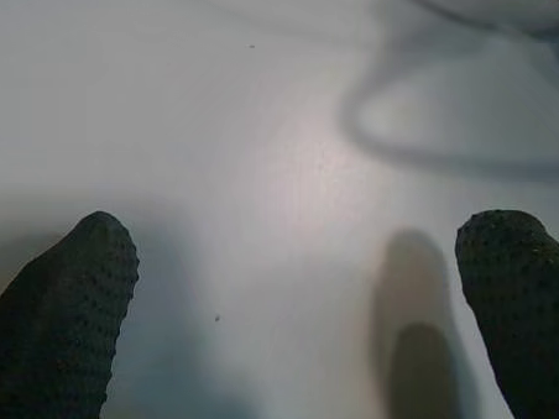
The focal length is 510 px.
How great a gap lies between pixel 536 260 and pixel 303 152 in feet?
0.199

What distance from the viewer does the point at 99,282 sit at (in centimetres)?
7.7

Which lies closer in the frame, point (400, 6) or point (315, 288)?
point (315, 288)

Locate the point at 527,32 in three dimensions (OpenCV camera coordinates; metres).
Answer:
(0.082, -0.059, 0.171)

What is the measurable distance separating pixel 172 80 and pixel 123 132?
2.1 cm

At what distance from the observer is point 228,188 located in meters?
0.115

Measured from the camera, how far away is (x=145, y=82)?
12.4 centimetres

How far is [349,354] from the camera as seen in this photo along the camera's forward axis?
0.101m

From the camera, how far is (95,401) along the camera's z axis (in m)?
0.075

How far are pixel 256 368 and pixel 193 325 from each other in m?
0.015

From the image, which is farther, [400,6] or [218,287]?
[400,6]

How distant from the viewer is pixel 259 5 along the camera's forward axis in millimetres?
148

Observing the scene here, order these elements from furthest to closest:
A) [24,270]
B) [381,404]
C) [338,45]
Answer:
[338,45]
[381,404]
[24,270]

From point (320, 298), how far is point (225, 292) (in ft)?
0.065

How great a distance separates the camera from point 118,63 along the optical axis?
0.410 feet

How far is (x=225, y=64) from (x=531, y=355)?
0.097 meters

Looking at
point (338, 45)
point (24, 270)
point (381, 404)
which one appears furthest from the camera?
point (338, 45)

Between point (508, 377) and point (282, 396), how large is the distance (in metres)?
0.039

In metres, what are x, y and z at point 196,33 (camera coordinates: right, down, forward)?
(-0.023, -0.048, 0.136)

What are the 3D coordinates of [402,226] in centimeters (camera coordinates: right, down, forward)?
(2.8, 0.4, 11.9)

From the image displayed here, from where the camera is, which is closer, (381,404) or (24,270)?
(24,270)

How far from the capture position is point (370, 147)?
5.11 inches

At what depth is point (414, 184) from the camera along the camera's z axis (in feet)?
0.416
